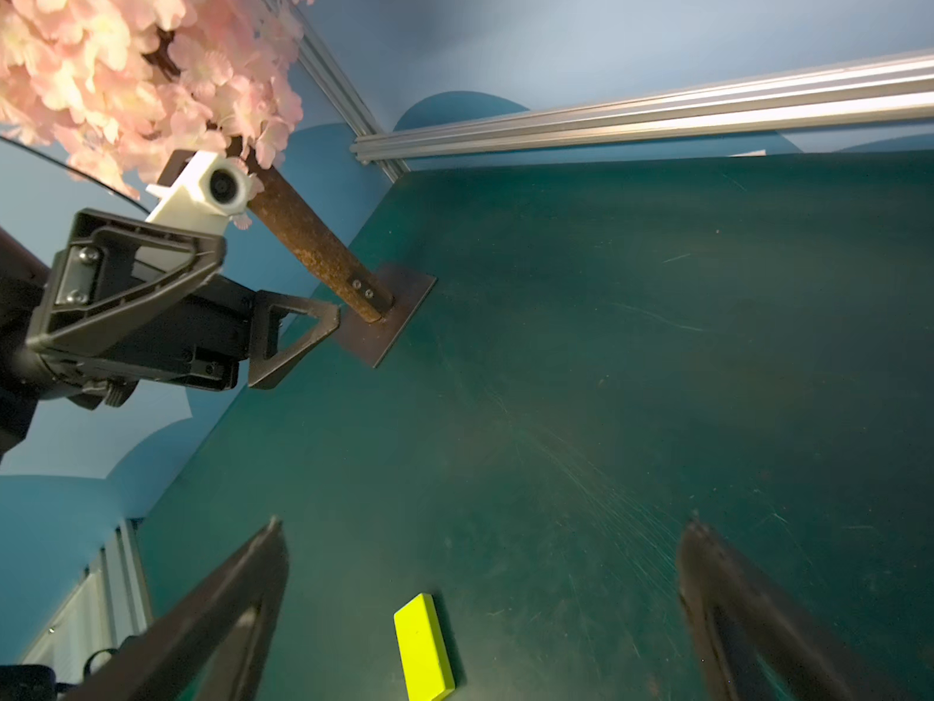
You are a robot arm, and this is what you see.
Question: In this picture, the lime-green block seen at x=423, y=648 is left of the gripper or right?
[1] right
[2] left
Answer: 2

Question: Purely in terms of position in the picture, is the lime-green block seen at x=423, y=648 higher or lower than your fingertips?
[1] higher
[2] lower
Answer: 2

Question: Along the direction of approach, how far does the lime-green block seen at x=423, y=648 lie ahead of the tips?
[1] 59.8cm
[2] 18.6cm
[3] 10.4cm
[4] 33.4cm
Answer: 3

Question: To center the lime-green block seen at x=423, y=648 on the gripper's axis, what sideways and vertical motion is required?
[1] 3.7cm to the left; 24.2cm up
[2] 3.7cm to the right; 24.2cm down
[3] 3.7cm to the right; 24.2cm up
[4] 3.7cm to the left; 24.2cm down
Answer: 4

